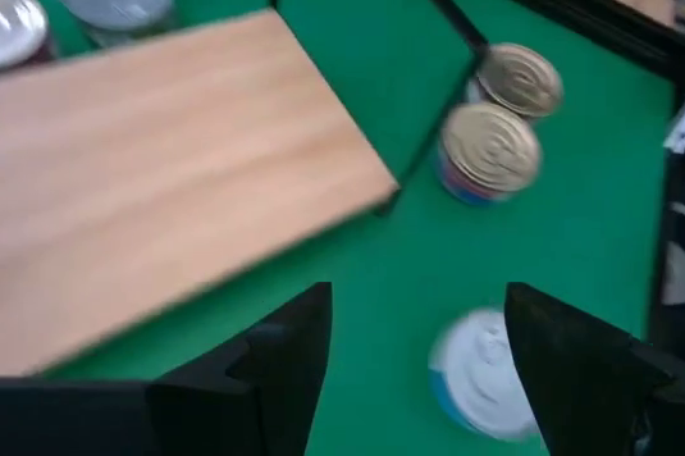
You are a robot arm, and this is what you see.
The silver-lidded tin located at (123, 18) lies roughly 36.3 cm from the fingertips.
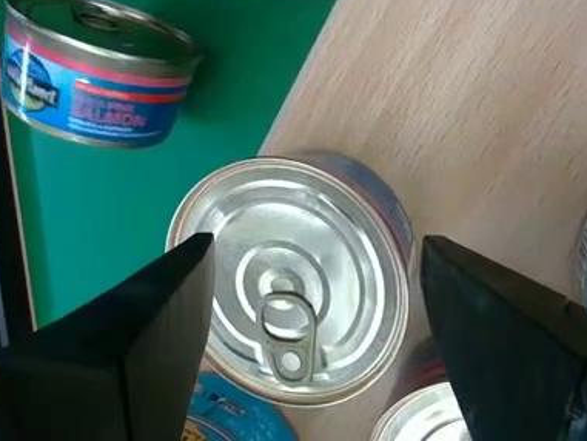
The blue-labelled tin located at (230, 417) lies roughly 12.8 cm from the fingertips.
